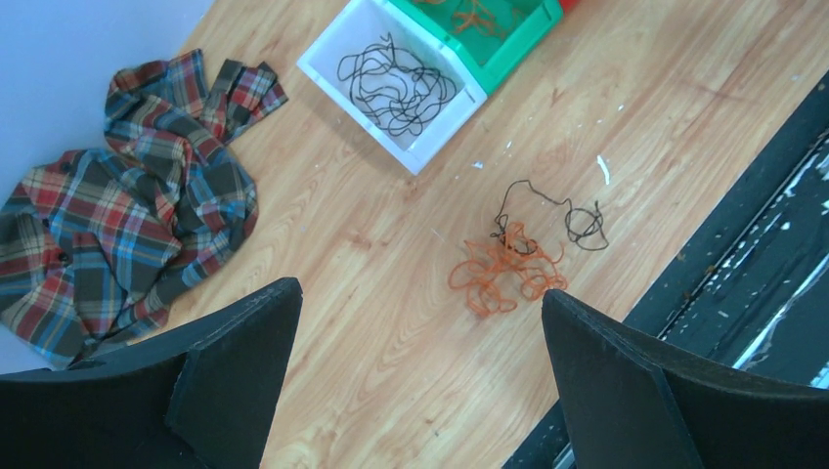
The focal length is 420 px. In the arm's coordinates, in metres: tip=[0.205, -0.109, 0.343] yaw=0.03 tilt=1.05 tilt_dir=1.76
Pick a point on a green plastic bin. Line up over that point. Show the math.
Green plastic bin: at (491, 56)
Where the gripper would land: (503, 302)
Error right in the picture ≈ -0.008 m
Error up in the picture ≈ 0.289 m
Picture right, in the arm's axes = (cos(yaw), sin(yaw)) = (cos(0.03), sin(0.03)) = (1.000, 0.030)
Picture up, in the arm's axes = (-sin(yaw), cos(yaw)) = (-0.030, 1.000)
Move = error right × picture right + error up × picture up = -0.008 × (1.000, 0.030) + 0.289 × (-0.030, 1.000) = (-0.017, 0.289) m
Target = tip + move = (0.205, -0.109) + (-0.017, 0.289) = (0.188, 0.180) m
Length of the move = √((-0.017)² + 0.289²) = 0.289 m
Lined up already (within 0.02 m)? 0.289 ≥ 0.02, so no
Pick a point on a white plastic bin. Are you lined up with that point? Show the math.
White plastic bin: at (370, 20)
Where the gripper would land: (503, 302)
Error right in the picture ≈ -0.141 m
Error up in the picture ≈ 0.321 m
Picture right, in the arm's axes = (cos(yaw), sin(yaw)) = (cos(0.03), sin(0.03)) = (1.000, 0.030)
Picture up, in the arm's axes = (-sin(yaw), cos(yaw)) = (-0.030, 1.000)
Move = error right × picture right + error up × picture up = -0.141 × (1.000, 0.030) + 0.321 × (-0.030, 1.000) = (-0.151, 0.317) m
Target = tip + move = (0.205, -0.109) + (-0.151, 0.317) = (0.054, 0.208) m
Length of the move = √((-0.151)² + 0.317²) = 0.351 m
Lined up (within 0.02 m)? 0.351 ≥ 0.02, so no
